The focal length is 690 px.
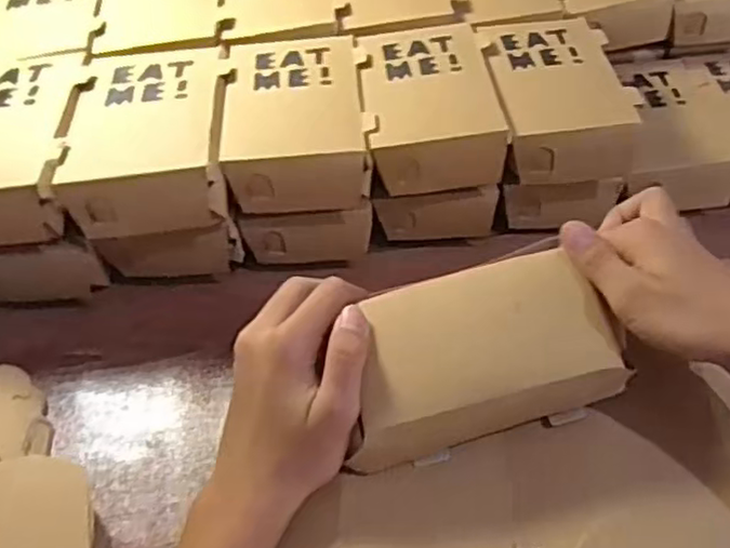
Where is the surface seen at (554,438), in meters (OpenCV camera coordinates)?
(0.106, 0.092, 0.376)

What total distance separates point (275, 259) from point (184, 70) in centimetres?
14.6

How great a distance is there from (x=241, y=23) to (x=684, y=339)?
1.366 ft

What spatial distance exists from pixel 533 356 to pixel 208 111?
0.267 metres

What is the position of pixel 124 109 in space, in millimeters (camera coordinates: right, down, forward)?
(-154, -107, 476)

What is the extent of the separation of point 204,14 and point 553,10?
0.909ft

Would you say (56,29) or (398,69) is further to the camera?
(56,29)

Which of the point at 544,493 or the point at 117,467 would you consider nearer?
the point at 544,493

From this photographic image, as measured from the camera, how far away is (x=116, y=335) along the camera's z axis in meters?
0.525

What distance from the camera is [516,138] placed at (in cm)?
44.5

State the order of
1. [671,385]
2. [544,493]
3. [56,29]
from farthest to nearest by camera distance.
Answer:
1. [56,29]
2. [671,385]
3. [544,493]

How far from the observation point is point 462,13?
56.0 cm

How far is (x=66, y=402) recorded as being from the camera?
46.2 cm

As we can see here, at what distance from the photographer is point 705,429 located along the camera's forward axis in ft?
1.180

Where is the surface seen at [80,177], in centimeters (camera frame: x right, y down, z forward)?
(-16.6, -5.7, 43.6)

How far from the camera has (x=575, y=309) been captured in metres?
0.355

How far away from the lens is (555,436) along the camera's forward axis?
1.233ft

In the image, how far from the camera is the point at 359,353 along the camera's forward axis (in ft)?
1.161

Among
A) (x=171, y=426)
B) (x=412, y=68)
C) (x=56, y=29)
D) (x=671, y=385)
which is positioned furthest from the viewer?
(x=56, y=29)

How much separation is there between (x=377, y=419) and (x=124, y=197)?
211mm

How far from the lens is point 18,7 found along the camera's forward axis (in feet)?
1.928

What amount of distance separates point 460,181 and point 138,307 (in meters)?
0.254
